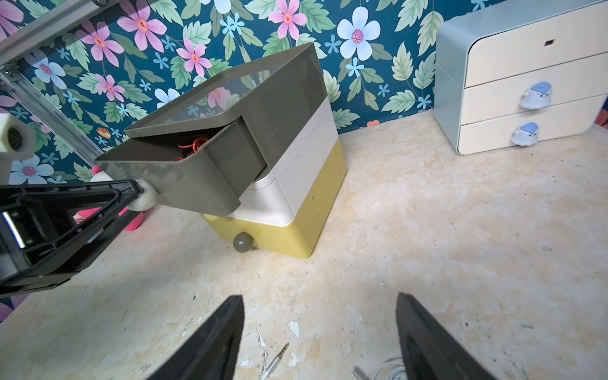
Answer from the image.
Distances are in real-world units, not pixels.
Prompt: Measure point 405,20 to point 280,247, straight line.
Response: 473 millimetres.

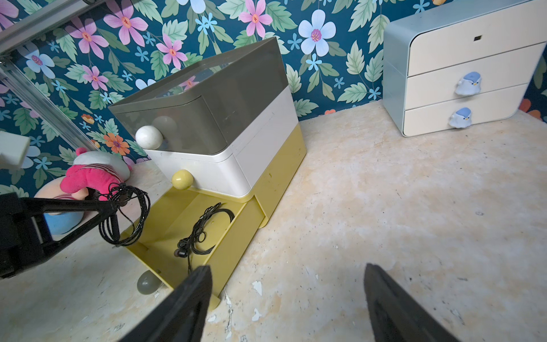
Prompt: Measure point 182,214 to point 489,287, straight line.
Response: 453 millimetres.

